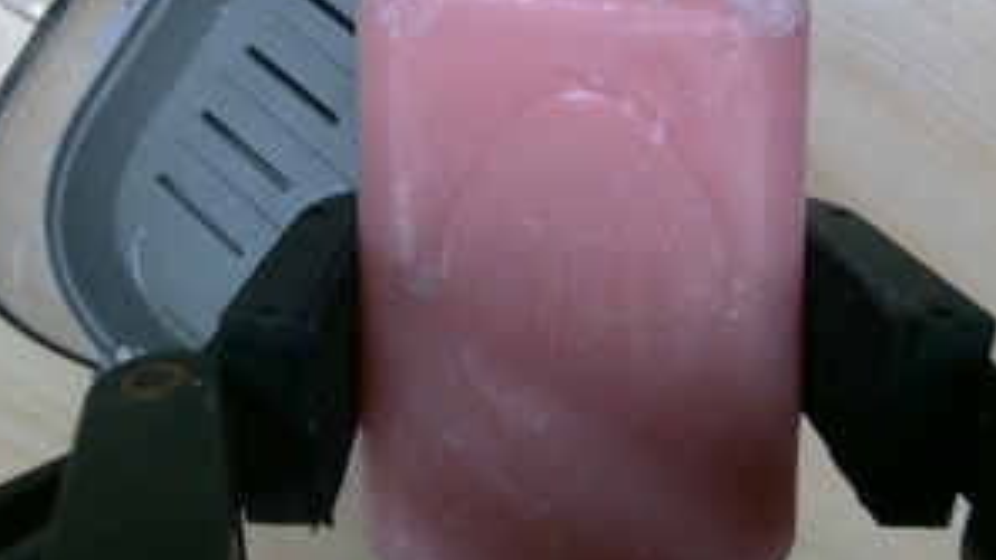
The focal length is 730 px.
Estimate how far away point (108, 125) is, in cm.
14.3
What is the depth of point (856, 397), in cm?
7.6
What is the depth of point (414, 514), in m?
0.09
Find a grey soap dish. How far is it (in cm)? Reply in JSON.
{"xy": [166, 129], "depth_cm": 15.1}
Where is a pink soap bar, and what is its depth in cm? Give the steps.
Pixel: (581, 72)
Edge pixels: (363, 266), (799, 266)
Size in the image = 799 − 363 = 436 px
Real size ≈ 4.9 cm
Distance = focal length × real size ÷ size in the image = 730 × 4.9 ÷ 436 = 8.2 cm
